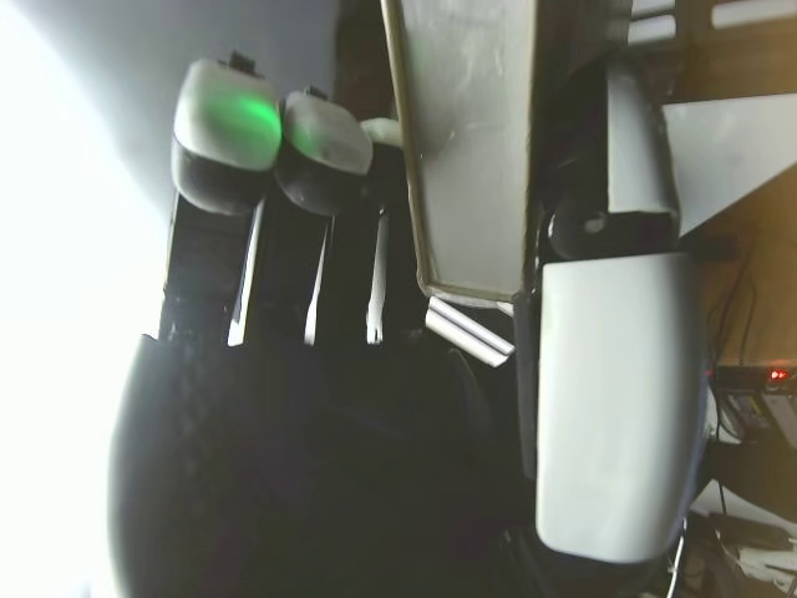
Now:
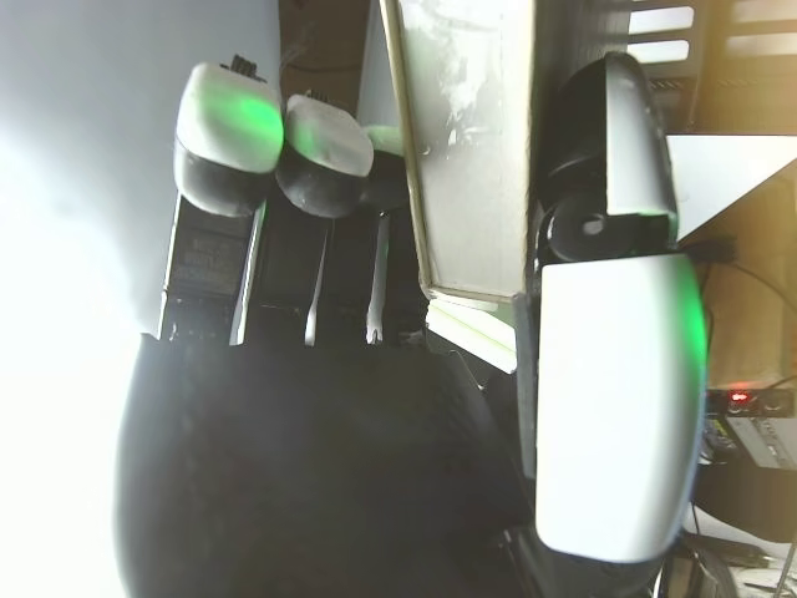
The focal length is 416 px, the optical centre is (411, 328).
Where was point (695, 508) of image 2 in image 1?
[723, 489]
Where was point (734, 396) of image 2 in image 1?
[772, 374]
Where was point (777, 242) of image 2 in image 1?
out of view
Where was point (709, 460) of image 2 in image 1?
[739, 439]
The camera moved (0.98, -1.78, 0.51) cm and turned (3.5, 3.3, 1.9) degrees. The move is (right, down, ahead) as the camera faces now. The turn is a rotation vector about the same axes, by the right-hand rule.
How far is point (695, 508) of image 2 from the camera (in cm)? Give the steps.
Same point in image 1: (723, 489)
Lens distortion: too large to triangulate
Depth by eye ~ 93.7 cm
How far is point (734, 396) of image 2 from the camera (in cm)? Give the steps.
Same point in image 1: (772, 374)
Lens distortion: too large to triangulate
Depth by eye ~ 67.9 cm
